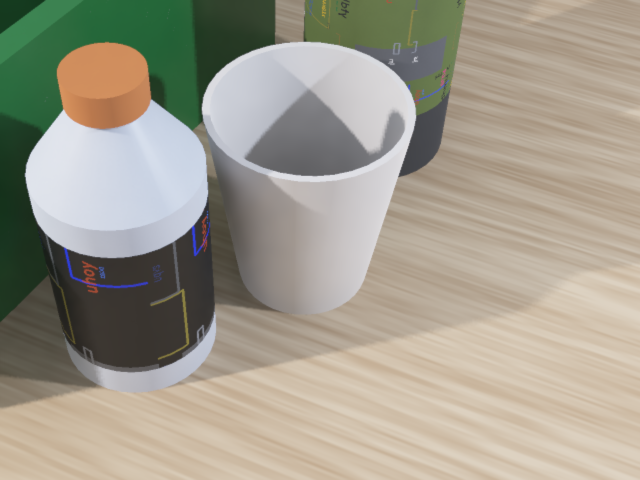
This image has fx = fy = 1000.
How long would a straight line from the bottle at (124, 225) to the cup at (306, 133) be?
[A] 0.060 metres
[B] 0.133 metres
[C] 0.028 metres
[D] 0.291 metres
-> [B] 0.133 metres
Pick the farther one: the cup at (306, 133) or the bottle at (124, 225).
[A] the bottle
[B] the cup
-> [B] the cup
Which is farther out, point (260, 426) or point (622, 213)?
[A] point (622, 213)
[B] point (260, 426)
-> [A] point (622, 213)
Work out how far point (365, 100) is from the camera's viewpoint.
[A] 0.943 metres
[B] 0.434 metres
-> [B] 0.434 metres
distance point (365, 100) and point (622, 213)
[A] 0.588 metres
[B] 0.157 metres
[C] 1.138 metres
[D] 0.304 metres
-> [B] 0.157 metres
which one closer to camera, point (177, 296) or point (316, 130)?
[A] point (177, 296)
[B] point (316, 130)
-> [A] point (177, 296)
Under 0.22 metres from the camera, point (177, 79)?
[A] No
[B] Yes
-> [A] No
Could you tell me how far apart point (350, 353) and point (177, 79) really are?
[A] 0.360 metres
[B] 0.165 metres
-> [B] 0.165 metres
